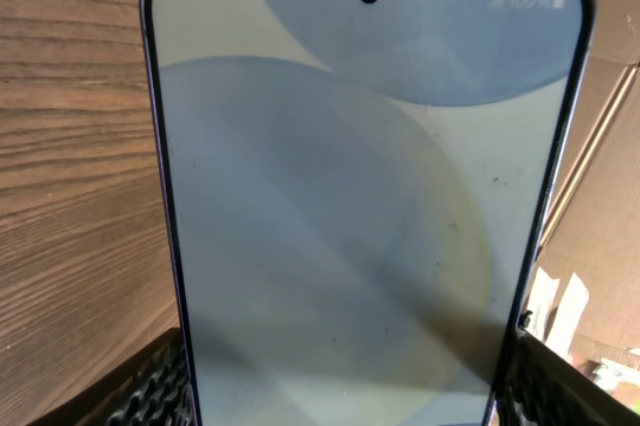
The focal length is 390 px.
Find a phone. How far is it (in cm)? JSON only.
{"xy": [364, 116], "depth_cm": 6.7}
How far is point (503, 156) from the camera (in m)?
0.068
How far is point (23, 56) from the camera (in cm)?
13.6
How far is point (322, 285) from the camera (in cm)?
7.9
